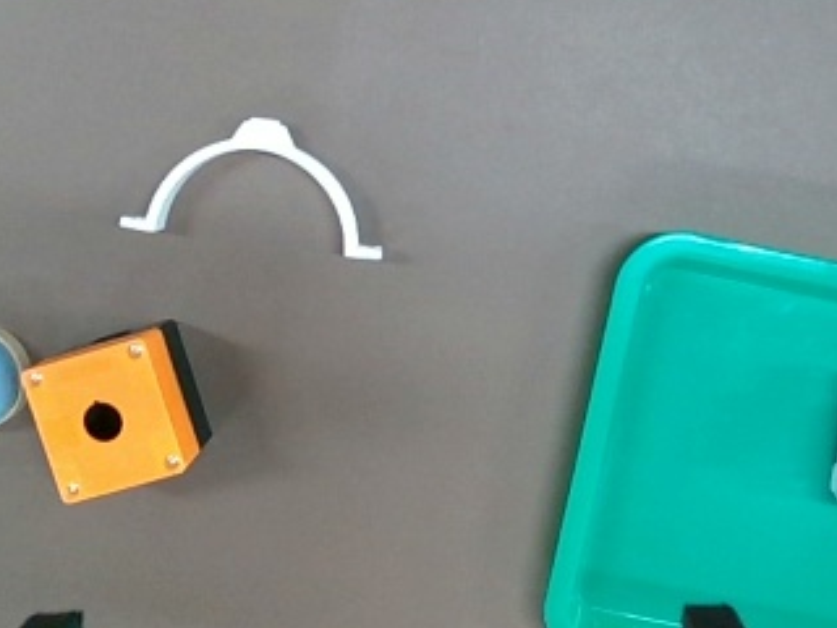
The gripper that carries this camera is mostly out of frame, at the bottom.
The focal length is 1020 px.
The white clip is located 448 mm from the end effector's fingertips.
